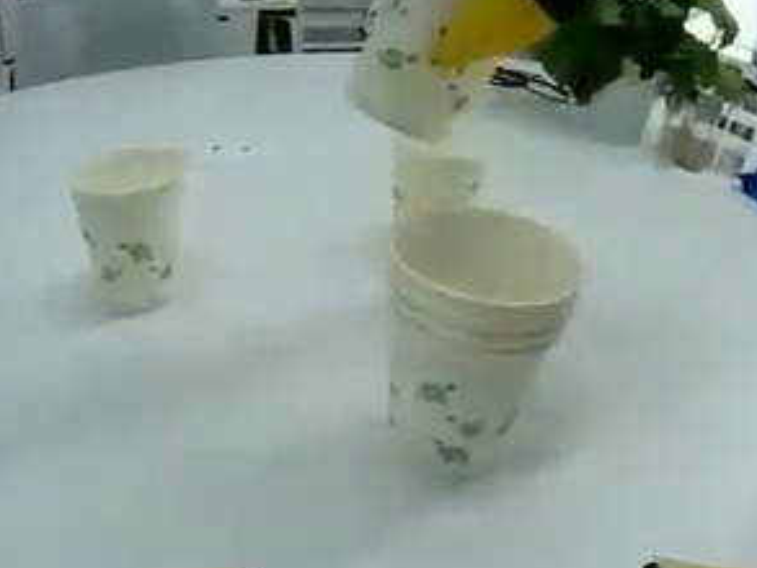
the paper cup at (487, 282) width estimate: 6.0 cm
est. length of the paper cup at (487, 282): 11.3 cm
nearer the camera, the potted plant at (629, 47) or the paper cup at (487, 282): the paper cup
